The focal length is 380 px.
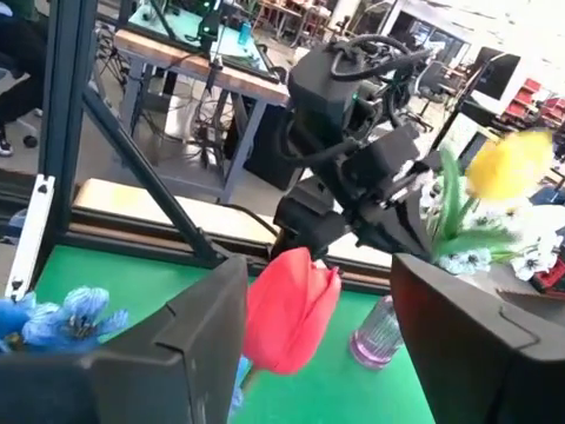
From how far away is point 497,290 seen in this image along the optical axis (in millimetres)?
2934

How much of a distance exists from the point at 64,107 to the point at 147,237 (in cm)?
24.6

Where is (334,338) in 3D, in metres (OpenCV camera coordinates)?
(0.081, 0.196, 0.594)

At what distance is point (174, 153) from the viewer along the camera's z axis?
7.878 feet

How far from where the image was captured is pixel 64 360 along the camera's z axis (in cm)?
3.5

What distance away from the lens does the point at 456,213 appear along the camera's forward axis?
1.154 ft

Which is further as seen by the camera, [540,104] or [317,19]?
[317,19]

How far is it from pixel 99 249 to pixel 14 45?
5.490 feet

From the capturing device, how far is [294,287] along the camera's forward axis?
14.8 cm

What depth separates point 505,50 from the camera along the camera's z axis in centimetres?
351.1

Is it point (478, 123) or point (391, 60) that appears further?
point (478, 123)

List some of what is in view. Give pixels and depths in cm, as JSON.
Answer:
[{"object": "red tulip", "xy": [291, 312], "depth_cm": 14.7}]

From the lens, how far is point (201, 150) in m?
2.510

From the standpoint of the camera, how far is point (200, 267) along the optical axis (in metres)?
0.621

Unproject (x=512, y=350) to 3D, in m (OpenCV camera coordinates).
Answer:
(0.036, 0.022, 0.060)

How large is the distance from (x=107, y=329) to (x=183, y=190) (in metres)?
2.077

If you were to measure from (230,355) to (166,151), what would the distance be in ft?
8.041

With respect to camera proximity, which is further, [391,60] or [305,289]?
[391,60]
